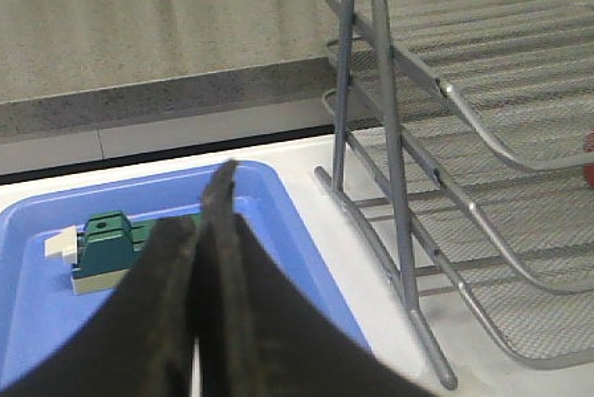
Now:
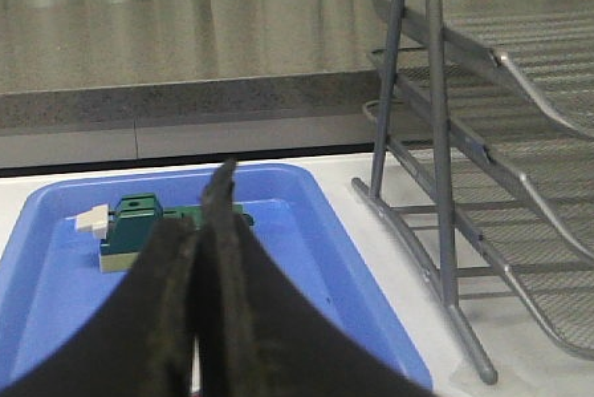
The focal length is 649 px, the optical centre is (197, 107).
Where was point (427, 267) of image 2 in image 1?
[388, 268]
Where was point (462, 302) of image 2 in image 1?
[422, 301]
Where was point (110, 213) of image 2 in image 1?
[79, 234]
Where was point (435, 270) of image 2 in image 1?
[396, 271]
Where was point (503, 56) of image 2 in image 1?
[448, 88]
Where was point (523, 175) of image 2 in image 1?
[472, 204]
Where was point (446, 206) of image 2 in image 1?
[403, 216]
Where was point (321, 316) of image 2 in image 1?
on the gripper
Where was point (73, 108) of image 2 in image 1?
[33, 116]
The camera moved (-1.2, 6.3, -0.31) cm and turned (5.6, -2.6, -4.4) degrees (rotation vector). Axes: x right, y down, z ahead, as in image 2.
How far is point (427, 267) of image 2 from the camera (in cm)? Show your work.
In image 1: (388, 268)
Lens distortion: small
With the camera's turn undone = (388, 268) rotated by (-5.6, 2.6, 4.4) degrees = (411, 356)
Shift in y = 356 − 267 = 89 px
Pixels from centre = 356 − 107 = 249 px
Depth = (focal length × move down − pixels from centre × move ahead) / shift = (649 × 6.3 − 249 × (-0.31)) / 89 = (4088.7 − (-77.19)) / 89 = 4165.89 / 89 = 46.8 cm
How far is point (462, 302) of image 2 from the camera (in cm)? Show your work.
In image 1: (422, 301)
Lens distortion: small
With the camera's turn undone = (422, 301) rotated by (-5.6, 2.6, 4.4) degrees = (446, 395)
Shift in y = 395 − 302 = 93 px
Pixels from centre = 395 − 107 = 288 px
Depth = (focal length × move down − pixels from centre × move ahead) / shift = (649 × 6.3 − 288 × (-0.31)) / 93 = (4088.7 − (-89.28)) / 93 = 4177.98 / 93 = 44.9 cm
